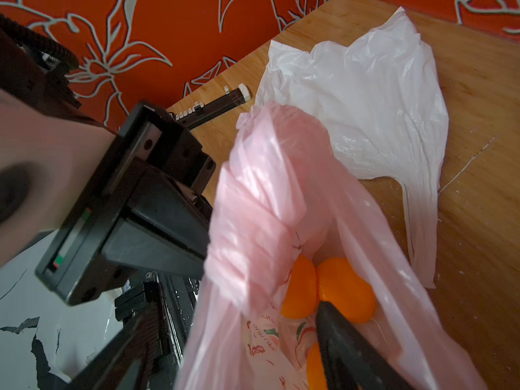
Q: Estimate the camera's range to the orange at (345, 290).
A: 264 mm
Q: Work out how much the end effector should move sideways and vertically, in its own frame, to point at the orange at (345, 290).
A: 128 mm right / 131 mm down
